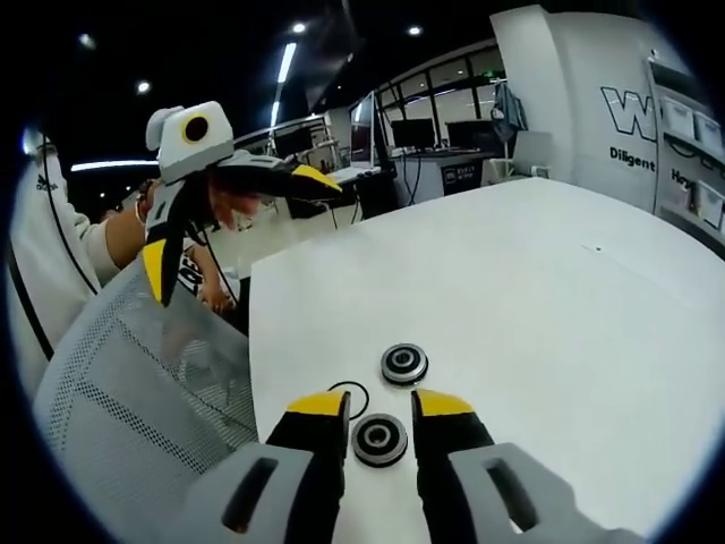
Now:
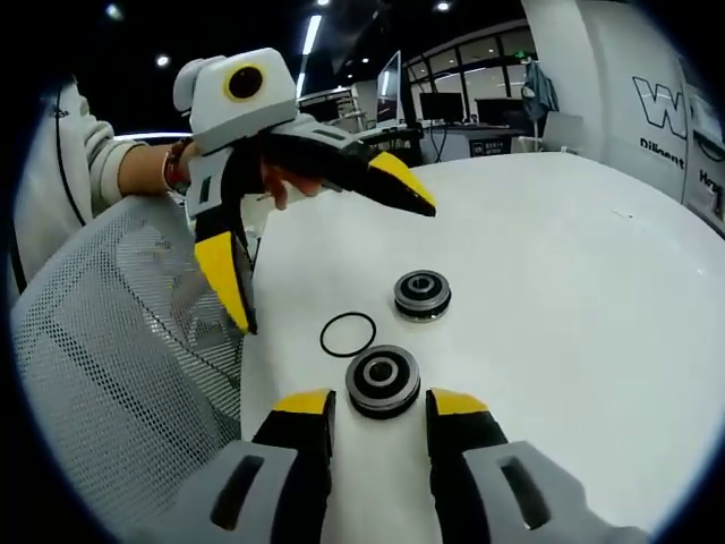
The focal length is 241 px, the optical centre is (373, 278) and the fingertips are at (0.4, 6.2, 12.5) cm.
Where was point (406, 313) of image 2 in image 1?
[392, 382]
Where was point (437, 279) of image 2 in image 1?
[416, 352]
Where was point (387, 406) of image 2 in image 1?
[384, 460]
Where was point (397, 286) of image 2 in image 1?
[383, 359]
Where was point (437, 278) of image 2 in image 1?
[416, 351]
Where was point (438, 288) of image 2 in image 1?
[417, 360]
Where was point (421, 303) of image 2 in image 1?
[405, 375]
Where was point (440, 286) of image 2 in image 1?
[418, 358]
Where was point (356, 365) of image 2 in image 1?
[357, 430]
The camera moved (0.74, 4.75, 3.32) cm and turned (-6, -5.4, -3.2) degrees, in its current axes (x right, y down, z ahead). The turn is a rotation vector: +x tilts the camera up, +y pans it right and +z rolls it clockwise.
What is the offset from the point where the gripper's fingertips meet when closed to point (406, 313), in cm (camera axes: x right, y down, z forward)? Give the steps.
Match in image 1: (392, 382)
Lens distortion: too large to triangulate
Estimated depth ≈ 17.3 cm
Right of the camera = (x - centre x) * depth / focal length = (406 - 373) * 17.3 / 241 = 2.4 cm
Down from the camera = (y - centre y) * depth / focal length = (313 - 278) * 17.3 / 241 = 2.5 cm
Offset = (right, down, depth) - fingertips = (2.4, 2.5, 17.3) - (0.4, 6.2, 12.5) = (2.0, -3.7, 4.8) cm
Between the fingers? no
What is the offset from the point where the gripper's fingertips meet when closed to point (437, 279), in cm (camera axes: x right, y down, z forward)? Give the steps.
Match in image 1: (416, 352)
Lens distortion: too large to triangulate
Estimated depth ≈ 17.7 cm
Right of the camera ≈ 4.9 cm
Down from the camera ≈ 0.1 cm
Offset = (right, down, depth) - fingertips = (4.9, 0.1, 17.7) - (0.4, 6.2, 12.5) = (4.5, -6.1, 5.2) cm
Between the fingers? no
